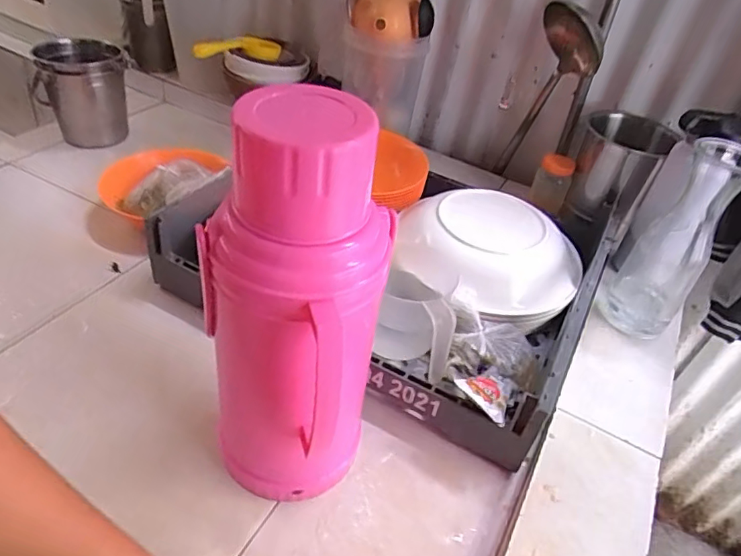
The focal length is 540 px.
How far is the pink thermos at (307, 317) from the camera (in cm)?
47.4
